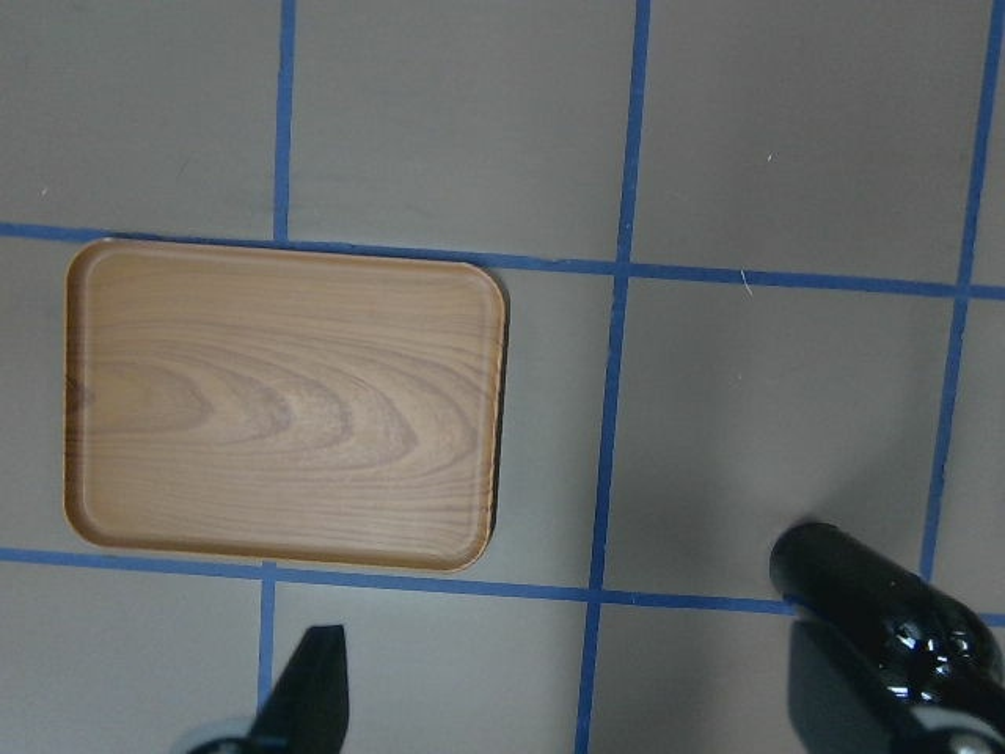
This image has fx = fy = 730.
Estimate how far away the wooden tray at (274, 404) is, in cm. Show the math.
Physical size ≈ 31.3 cm
Opposite edges: (66, 389), (498, 420)
Size in pixels = √((498 − 66)² + (420 − 389)²) = 433 px
Distance = focal length × physical size ÷ size in pixels = 730 × 31.3 ÷ 433 = 52.8 cm
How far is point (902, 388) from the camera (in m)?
0.53
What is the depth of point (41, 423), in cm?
53.1
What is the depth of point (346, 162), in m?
0.51
